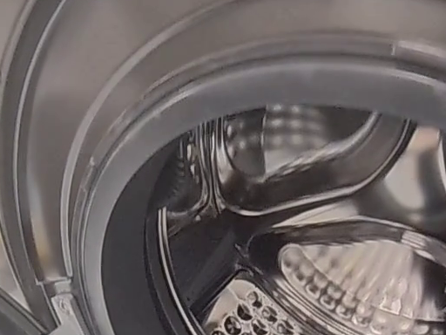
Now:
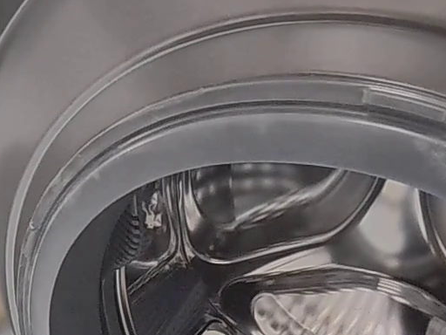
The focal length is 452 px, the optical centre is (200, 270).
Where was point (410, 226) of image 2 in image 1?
[434, 183]
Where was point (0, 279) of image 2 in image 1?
[50, 220]
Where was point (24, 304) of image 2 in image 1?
[78, 239]
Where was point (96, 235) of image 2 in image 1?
[147, 176]
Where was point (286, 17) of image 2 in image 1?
out of view
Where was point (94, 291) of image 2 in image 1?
[139, 231]
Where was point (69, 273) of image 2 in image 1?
[121, 210]
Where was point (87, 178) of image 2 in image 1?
[147, 119]
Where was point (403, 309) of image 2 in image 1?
[425, 263]
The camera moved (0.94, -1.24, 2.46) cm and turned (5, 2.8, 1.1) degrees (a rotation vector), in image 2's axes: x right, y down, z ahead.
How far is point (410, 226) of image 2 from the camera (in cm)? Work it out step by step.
Match in image 1: (434, 183)
Lens distortion: too large to triangulate
Estimated depth ≈ 38.3 cm
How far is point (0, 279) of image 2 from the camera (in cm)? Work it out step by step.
Match in image 1: (50, 220)
Lens distortion: too large to triangulate
Estimated depth ≈ 24.3 cm
